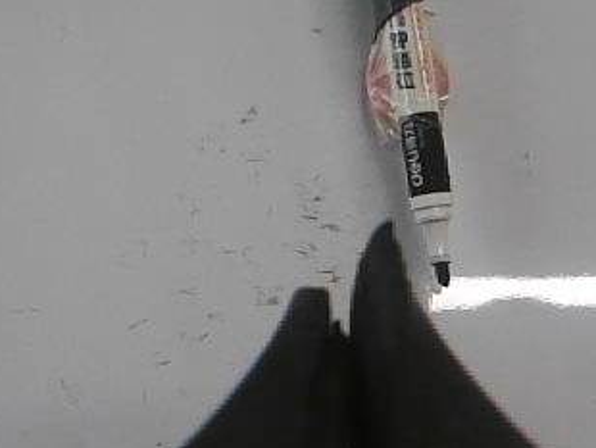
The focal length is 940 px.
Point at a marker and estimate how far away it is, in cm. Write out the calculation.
Position in the image: (404, 79)
Opposite edges: (368, 91), (447, 88)
Size in pixels = √((447 − 368)² + (91 − 88)²) = 79 px
True size ≈ 2.8 cm
Depth = focal length × true size ÷ size in pixels = 940 × 2.8 ÷ 79 = 33.3 cm
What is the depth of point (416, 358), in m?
0.10
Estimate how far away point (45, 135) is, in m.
0.35
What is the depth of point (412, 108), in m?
0.32
